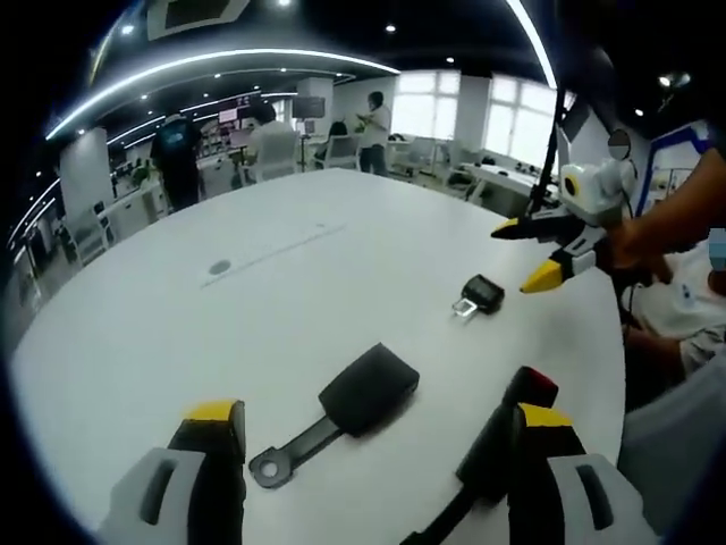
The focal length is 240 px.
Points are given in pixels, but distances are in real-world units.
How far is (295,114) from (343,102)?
8.412 ft

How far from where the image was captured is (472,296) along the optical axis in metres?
0.29

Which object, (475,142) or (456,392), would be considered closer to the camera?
(456,392)

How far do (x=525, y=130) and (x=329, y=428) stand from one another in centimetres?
463.5

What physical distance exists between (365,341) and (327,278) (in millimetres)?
121

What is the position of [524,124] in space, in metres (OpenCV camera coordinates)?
(2.559, -2.828, 2.713)

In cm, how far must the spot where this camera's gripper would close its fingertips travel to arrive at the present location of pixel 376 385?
6.4

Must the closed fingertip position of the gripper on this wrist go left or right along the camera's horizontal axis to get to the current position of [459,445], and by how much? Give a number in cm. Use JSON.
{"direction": "right", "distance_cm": 6.9}

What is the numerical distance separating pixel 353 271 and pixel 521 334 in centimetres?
24.9

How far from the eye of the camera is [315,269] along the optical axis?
0.34 meters

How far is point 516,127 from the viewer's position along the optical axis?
2.84 m

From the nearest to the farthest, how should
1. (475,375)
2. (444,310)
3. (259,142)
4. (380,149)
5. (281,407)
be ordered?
(281,407) < (475,375) < (444,310) < (259,142) < (380,149)

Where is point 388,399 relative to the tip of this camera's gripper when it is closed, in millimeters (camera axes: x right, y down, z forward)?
(8, 26, 60)

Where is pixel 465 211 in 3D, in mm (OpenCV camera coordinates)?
(261, -225, 618)

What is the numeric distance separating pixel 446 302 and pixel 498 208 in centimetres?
221.7

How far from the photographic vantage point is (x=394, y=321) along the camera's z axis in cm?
27.2

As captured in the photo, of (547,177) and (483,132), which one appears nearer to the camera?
(547,177)

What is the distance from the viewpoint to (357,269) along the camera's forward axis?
0.35 m

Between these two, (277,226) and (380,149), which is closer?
(277,226)

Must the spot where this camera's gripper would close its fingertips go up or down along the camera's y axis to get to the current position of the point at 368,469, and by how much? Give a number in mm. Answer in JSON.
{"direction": "down", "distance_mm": 76}

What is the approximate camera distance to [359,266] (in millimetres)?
359

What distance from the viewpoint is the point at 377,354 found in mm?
199

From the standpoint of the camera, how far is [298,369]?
8.41 inches

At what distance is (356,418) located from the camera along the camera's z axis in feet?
0.54

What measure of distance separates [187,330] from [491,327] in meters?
0.38

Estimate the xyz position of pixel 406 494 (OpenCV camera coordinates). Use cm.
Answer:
(2.5, 15.0, 12.9)

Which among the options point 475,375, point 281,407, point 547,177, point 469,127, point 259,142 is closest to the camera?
point 281,407
